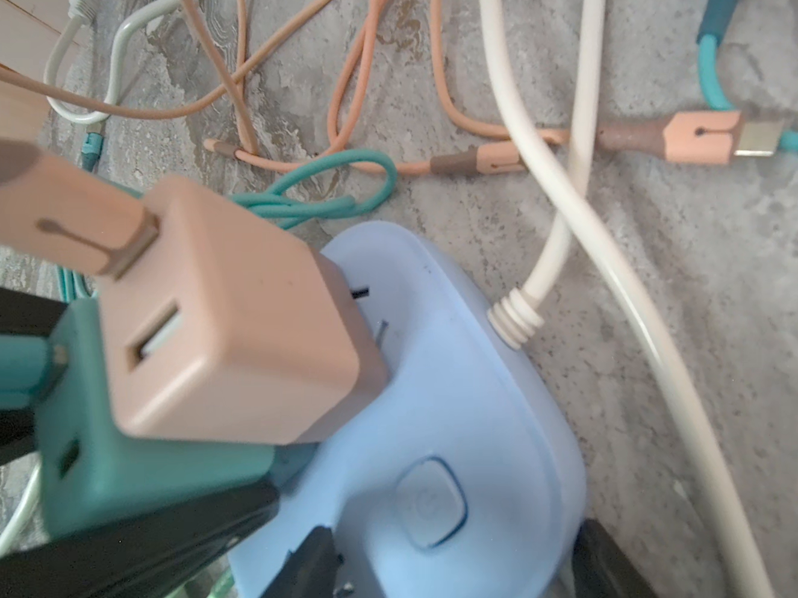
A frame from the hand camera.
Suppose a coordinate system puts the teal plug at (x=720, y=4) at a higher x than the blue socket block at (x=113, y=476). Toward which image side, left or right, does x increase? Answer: right
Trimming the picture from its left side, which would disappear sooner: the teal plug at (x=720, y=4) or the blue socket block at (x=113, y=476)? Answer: the blue socket block
